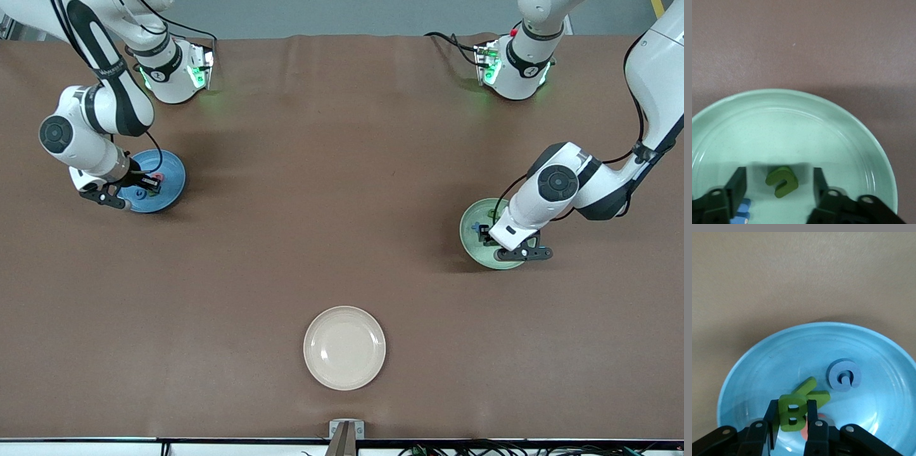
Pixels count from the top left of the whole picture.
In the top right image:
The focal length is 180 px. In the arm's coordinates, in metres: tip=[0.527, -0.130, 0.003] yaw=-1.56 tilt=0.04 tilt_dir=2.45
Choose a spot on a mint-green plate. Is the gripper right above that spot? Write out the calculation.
Mint-green plate: at (779, 126)
Where the gripper would land: (779, 182)
Error right in the picture ≈ 0.003 m
Error up in the picture ≈ 0.051 m
Picture right, in the arm's axes = (cos(yaw), sin(yaw)) = (cos(-1.56), sin(-1.56)) = (0.011, -1.000)
Picture up, in the arm's axes = (-sin(yaw), cos(yaw)) = (1.000, 0.011)
Move = error right × picture right + error up × picture up = 0.003 × (0.011, -1.000) + 0.051 × (1.000, 0.011) = (0.051, -0.002) m
New position = tip + move = (0.527, -0.130) + (0.051, -0.002) = (0.578, -0.132) m
Distance to move = √(0.051² + (-0.002)²) = 0.051 m
Lined up (within 0.02 m)? 0.051 ≥ 0.02, so no
